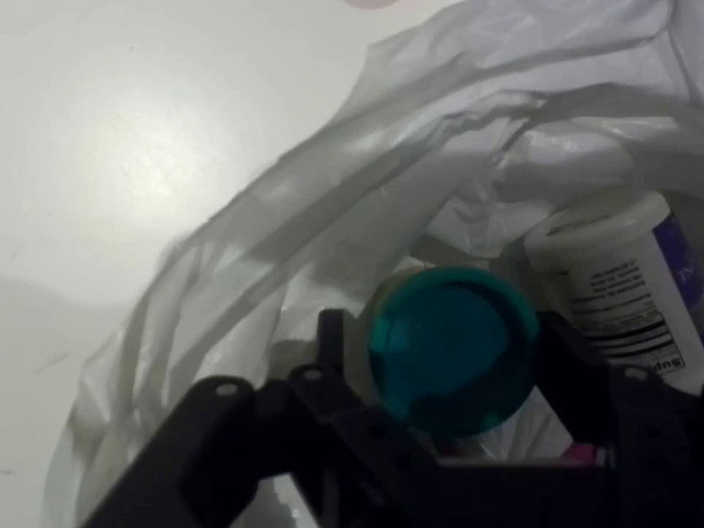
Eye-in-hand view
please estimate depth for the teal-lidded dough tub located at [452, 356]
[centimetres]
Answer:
roughly 15 cm
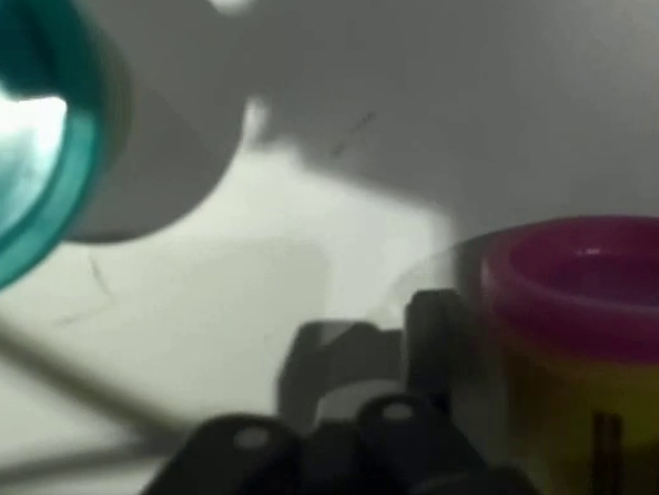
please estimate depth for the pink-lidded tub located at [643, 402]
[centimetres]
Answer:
roughly 13 cm
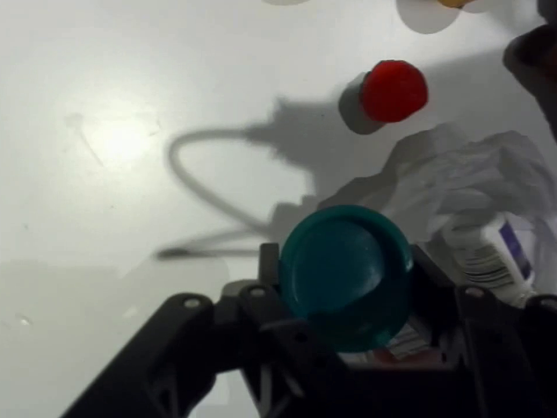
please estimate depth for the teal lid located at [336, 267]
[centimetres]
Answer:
roughly 16 cm
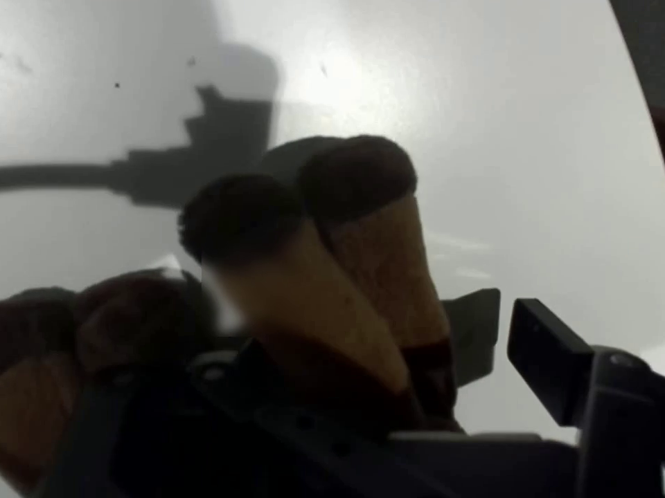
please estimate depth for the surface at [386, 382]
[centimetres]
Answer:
roughly 12 cm
